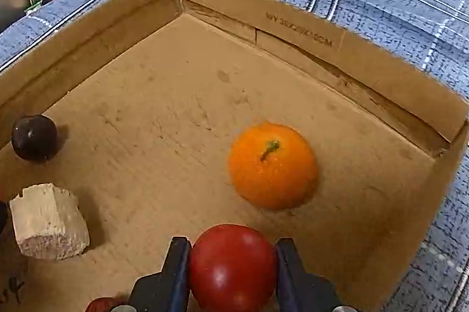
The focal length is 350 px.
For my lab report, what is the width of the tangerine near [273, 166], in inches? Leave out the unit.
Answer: 1.4
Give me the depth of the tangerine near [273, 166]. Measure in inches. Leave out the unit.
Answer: 5.1
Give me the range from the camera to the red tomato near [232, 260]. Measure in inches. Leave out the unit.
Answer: 4.0
